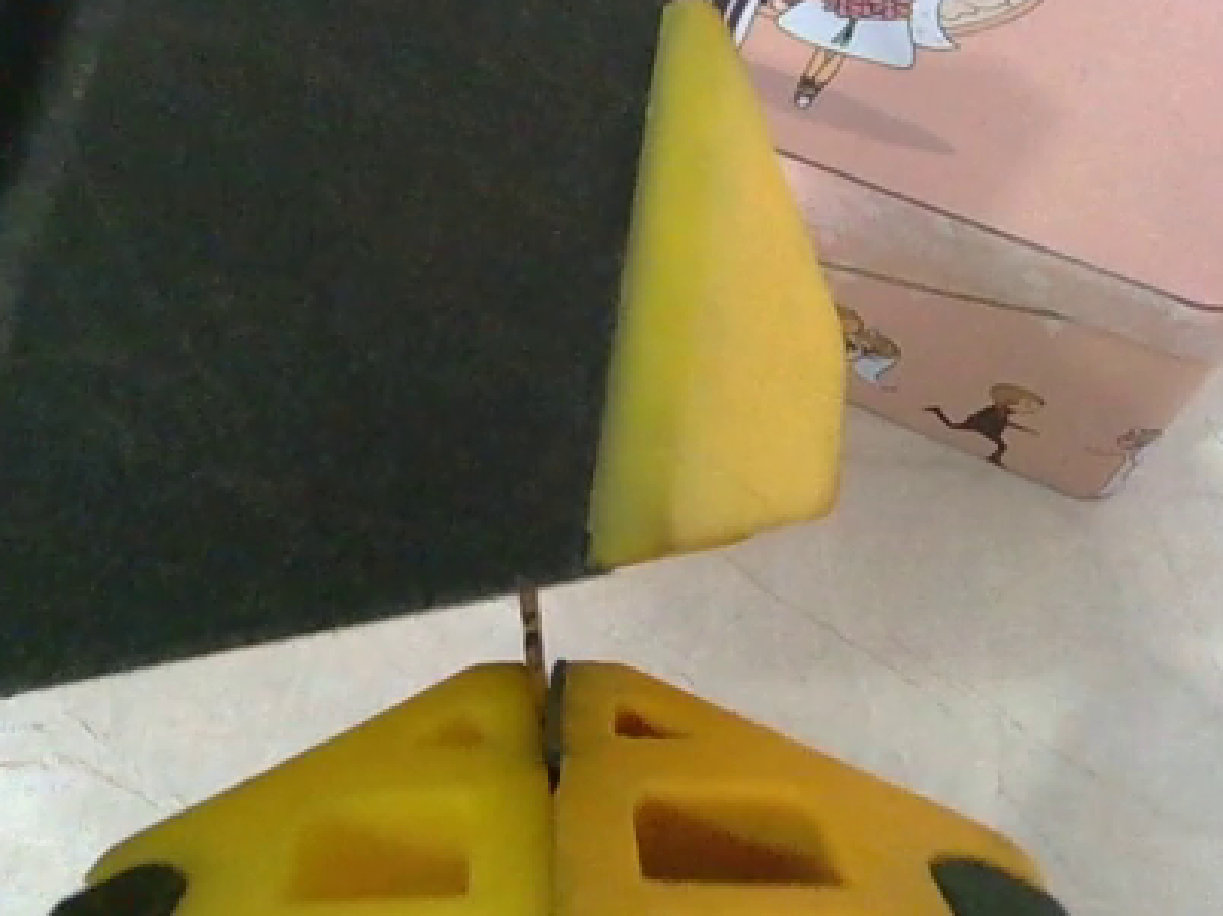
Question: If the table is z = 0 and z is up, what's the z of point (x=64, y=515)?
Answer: 24.1cm

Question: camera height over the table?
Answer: 28.9cm

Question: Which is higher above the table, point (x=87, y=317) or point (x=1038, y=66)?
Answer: point (x=87, y=317)

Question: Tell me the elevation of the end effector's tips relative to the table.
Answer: 19.3cm

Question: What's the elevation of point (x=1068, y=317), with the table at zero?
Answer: 7.0cm

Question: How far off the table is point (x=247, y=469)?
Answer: 23.8cm

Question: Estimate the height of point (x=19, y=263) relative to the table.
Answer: 24.6cm

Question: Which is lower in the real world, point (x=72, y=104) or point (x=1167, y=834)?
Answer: point (x=1167, y=834)

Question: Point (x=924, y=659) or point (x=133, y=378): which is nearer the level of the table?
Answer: point (x=924, y=659)

